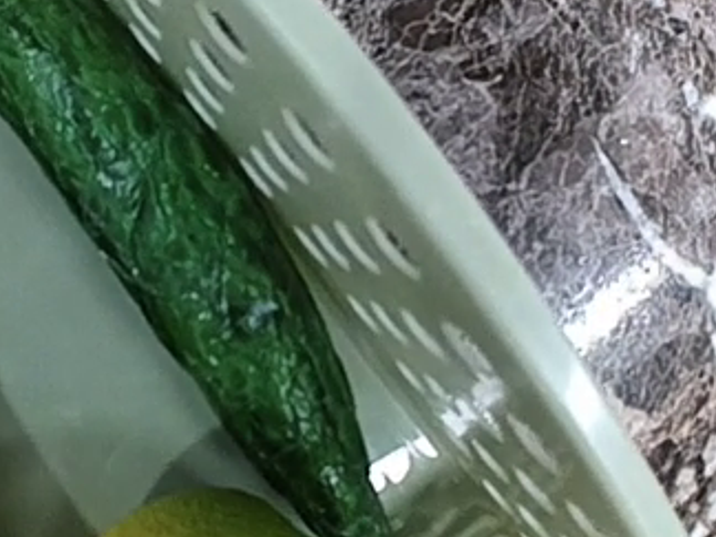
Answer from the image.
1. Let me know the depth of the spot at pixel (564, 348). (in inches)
The camera is 3 in from the spot at pixel (564, 348).
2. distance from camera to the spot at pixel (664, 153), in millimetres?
Looks like 168 mm.
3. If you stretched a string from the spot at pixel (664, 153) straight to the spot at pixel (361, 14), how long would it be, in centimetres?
roughly 8 cm
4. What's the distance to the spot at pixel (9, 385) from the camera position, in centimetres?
The spot at pixel (9, 385) sits about 14 cm away.
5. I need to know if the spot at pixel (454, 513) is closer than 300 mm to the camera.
yes
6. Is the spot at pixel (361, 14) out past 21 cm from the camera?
no
